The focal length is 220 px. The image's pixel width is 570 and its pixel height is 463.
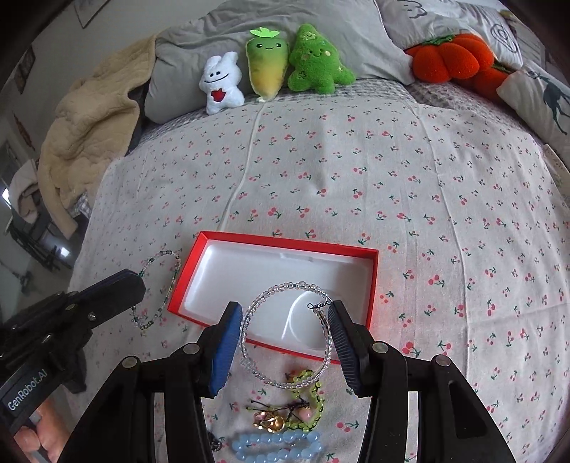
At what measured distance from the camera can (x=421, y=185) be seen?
9.81 inches

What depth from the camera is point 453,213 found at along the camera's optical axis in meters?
0.22

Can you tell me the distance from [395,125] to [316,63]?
0.27m

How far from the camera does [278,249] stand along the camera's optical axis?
0.663 ft

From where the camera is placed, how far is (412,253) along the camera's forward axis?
206mm

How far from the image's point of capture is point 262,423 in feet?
0.52

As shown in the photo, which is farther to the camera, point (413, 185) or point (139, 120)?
point (139, 120)

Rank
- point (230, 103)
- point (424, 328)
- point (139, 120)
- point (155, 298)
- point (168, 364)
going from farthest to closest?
point (139, 120) → point (230, 103) → point (155, 298) → point (424, 328) → point (168, 364)

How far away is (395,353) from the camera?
0.07 m

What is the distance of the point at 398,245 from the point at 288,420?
20.6 cm

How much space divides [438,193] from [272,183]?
23.4 centimetres

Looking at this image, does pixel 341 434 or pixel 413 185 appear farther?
pixel 413 185

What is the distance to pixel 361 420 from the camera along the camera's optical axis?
5.51 inches

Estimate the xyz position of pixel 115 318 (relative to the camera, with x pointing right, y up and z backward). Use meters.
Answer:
(-0.262, -0.105, -0.250)

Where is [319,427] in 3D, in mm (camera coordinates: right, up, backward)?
(29, -158, -147)

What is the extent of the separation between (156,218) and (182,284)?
198 mm

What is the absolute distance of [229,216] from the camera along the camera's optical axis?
0.29 meters

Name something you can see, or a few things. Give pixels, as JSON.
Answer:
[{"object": "light-blue bead bracelet", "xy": [276, 445]}, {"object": "clear beaded bracelet", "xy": [285, 286]}, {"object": "yellow-green bead bracelet", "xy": [307, 391]}]
